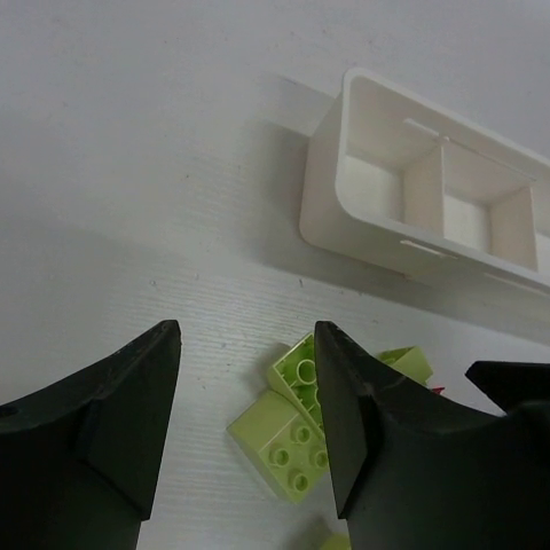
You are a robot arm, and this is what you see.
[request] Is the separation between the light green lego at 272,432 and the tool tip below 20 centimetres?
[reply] yes
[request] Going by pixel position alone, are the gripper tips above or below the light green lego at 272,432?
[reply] above
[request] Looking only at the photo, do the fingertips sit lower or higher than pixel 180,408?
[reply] higher
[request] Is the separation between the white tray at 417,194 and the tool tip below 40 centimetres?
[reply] yes
